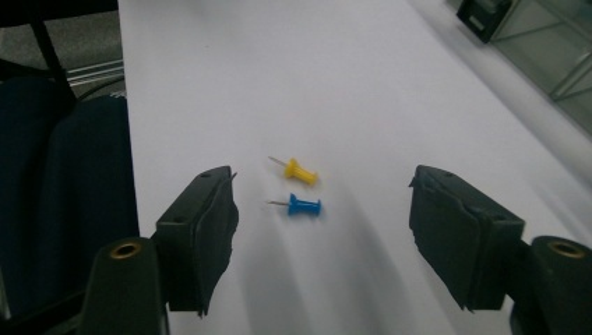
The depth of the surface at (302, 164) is 0.138 m.
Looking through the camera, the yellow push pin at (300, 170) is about 0.129 m away.
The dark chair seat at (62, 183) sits 0.181 m from the camera.
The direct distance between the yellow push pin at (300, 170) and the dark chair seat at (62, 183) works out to 0.152 m.
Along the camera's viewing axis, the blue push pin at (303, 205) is 0.124 m out.
